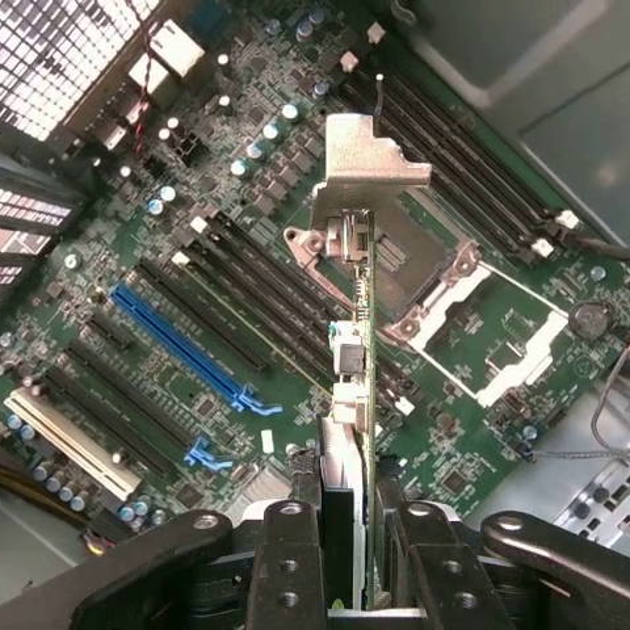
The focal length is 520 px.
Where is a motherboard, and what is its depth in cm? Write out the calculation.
Pixel: (156, 370)
Edges: (102, 157), (495, 486)
Apparent size = √((495 − 102)² + (486 − 157)²) = 513 px
Real size ≈ 29.4 cm
Depth = focal length × real size ÷ apparent size = 520 × 29.4 ÷ 513 = 29.8 cm
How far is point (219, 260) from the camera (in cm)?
28.6
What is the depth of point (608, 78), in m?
0.198
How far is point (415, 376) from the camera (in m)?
0.301
